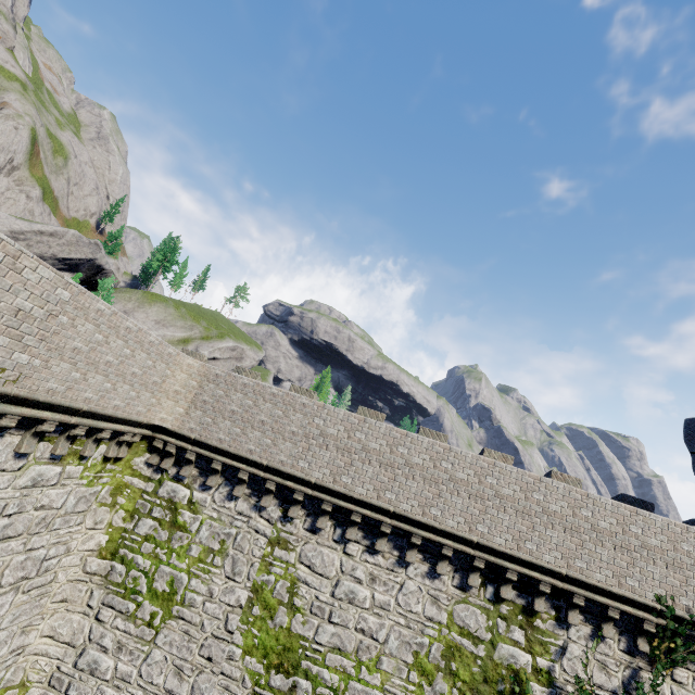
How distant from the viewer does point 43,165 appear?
192 feet

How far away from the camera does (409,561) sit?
10.9 meters

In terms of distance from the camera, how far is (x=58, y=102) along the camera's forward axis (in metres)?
73.1

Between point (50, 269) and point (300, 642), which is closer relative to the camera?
point (50, 269)

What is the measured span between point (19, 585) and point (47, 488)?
8.98 feet

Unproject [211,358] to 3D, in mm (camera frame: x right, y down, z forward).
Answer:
(-19977, 1671, 50938)

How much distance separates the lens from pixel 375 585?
10.9 meters

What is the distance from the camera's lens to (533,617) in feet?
34.7

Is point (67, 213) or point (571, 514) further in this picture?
point (67, 213)

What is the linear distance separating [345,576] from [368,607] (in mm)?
1094

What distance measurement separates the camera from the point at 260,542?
11367 mm

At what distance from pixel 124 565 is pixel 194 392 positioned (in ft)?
19.1

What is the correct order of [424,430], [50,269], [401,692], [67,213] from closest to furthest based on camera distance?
[50,269] < [401,692] < [424,430] < [67,213]

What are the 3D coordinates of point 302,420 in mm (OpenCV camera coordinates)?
(-1572, 2558, 12125)

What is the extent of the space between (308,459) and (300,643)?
17.3ft

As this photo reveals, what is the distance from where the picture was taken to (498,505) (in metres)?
11.1

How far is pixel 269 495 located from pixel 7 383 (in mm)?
7648

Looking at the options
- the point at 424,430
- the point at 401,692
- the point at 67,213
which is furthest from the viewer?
the point at 67,213

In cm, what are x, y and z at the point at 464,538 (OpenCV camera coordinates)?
(363, 593, 1081)

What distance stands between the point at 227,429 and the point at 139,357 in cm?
369

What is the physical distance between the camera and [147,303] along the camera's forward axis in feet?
163

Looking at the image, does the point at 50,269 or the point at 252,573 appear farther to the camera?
the point at 252,573

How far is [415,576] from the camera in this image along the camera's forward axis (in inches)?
432
